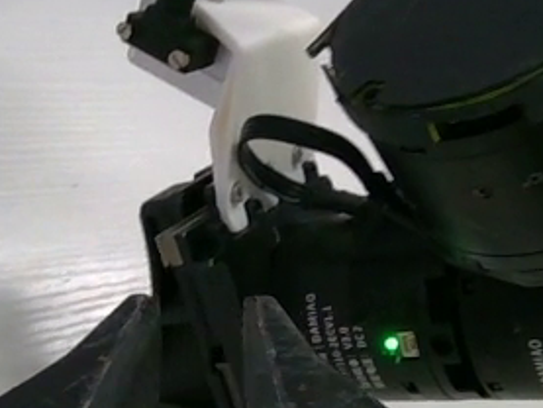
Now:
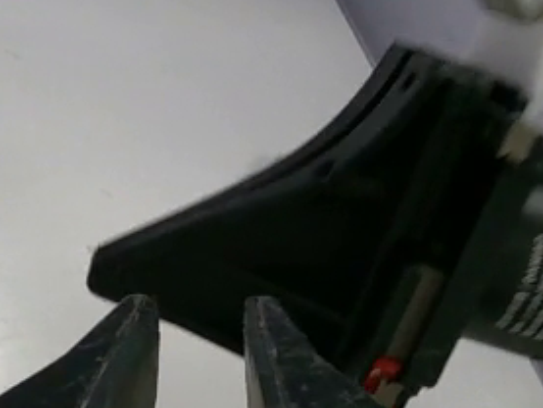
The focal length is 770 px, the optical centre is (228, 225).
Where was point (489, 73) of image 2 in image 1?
moved
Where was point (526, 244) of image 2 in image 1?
moved
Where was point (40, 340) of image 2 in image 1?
hidden
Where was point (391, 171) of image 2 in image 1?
moved
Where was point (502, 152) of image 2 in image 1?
moved
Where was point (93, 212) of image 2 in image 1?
hidden
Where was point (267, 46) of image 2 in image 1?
out of view
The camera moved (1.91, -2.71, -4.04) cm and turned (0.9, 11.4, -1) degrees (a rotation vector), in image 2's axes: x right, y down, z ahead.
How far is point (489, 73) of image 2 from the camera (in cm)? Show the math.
Same point in image 1: it moved, so can't triangulate
Estimated depth ~ 20.7 cm
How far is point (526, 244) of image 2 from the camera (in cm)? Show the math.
Same point in image 1: it moved, so can't triangulate
Estimated depth ~ 20.5 cm
